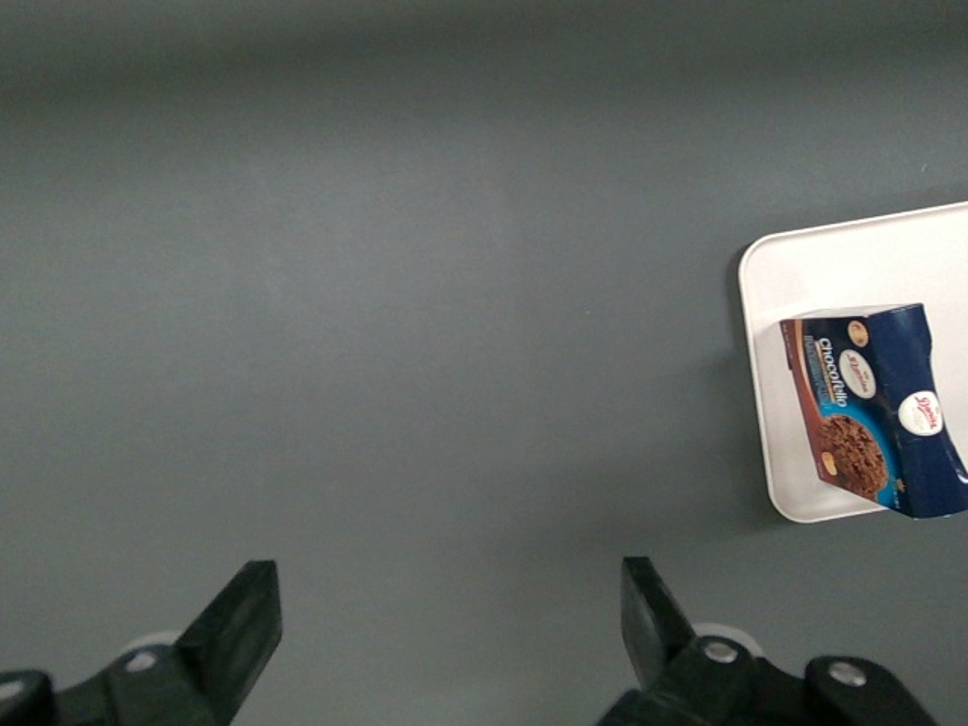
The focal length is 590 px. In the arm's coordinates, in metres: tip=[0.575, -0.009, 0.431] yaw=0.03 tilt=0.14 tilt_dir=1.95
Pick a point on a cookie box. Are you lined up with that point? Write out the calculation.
Cookie box: at (885, 410)
Where the gripper would land: (491, 416)
Offset right in the image ~ 0.241 m
Offset up in the image ~ 0.018 m
Image right, in the arm's axes = (cos(yaw), sin(yaw)) = (cos(0.03), sin(0.03)) = (1.000, 0.030)
Image up, in the arm's axes = (-sin(yaw), cos(yaw)) = (-0.030, 1.000)
Move = offset right * image right + offset up * image up = 0.241 * (1.000, 0.030) + 0.018 * (-0.030, 1.000) = (0.240, 0.025) m
New position = tip + move = (0.575, -0.009) + (0.240, 0.025) = (0.815, 0.016) m
Length of the move = sqrt(0.240**2 + 0.025**2) = 0.241 m
Lined up (within 0.02 m)? 0.241 >= 0.02, so no
